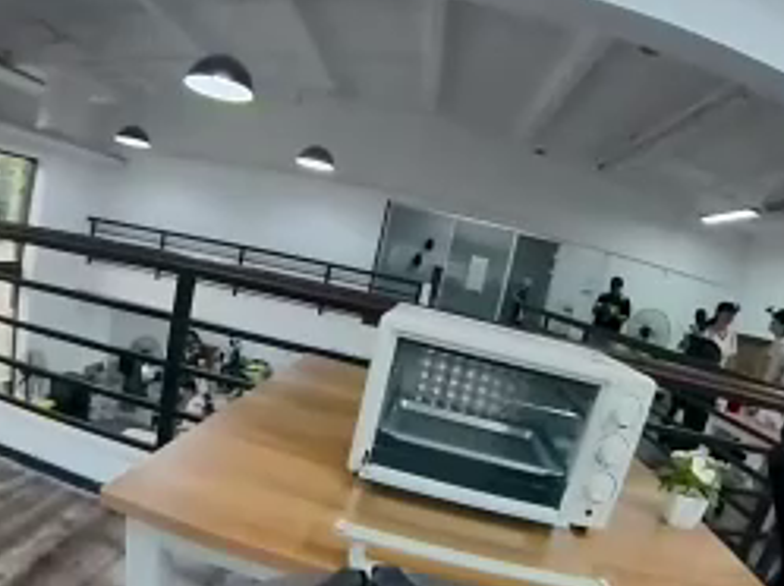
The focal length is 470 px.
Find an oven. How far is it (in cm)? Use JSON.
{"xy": [505, 423], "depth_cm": 93.2}
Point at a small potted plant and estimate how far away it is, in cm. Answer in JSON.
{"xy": [687, 486], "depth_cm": 78.5}
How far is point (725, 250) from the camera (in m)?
5.432
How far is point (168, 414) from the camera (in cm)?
175.9
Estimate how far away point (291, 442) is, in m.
0.840
